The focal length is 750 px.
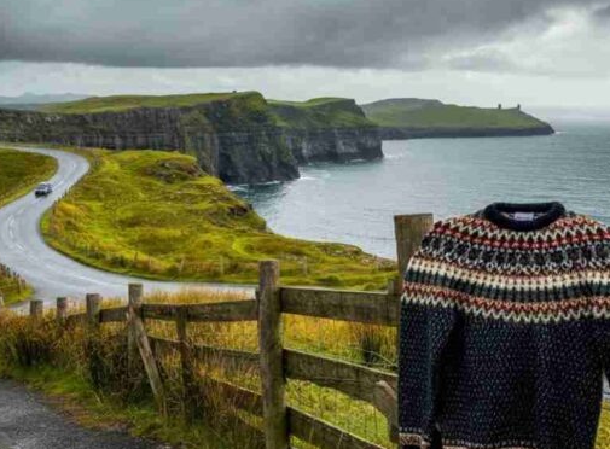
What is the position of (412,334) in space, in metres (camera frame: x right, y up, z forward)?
(0.66, -0.68, 4.61)

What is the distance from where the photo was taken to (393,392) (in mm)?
5346

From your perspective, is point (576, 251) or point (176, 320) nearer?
point (576, 251)

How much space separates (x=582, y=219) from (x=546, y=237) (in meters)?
0.21

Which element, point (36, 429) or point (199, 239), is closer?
point (36, 429)

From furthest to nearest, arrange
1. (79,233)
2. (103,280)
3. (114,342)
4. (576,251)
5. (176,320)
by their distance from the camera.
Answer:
(79,233) > (103,280) > (114,342) > (176,320) > (576,251)

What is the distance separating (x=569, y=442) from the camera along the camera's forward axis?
4.10 m

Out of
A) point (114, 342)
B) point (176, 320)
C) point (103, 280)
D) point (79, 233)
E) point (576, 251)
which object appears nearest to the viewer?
point (576, 251)

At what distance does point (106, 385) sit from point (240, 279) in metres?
27.9

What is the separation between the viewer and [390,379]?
568 cm

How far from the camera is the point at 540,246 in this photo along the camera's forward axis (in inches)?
163

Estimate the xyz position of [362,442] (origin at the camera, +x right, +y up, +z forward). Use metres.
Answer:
(0.48, -1.81, 6.23)

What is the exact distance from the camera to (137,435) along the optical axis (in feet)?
30.1

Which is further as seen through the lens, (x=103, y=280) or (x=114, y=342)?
(x=103, y=280)

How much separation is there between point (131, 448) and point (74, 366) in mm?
4465

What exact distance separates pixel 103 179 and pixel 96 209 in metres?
13.7

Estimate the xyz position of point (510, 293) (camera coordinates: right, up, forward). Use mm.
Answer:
(1135, -385, 4163)

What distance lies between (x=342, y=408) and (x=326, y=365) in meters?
3.61

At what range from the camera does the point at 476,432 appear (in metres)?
4.35

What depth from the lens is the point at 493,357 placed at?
425 cm

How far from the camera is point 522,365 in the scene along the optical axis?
4.19m

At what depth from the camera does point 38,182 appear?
258ft

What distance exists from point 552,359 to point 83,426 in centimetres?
765
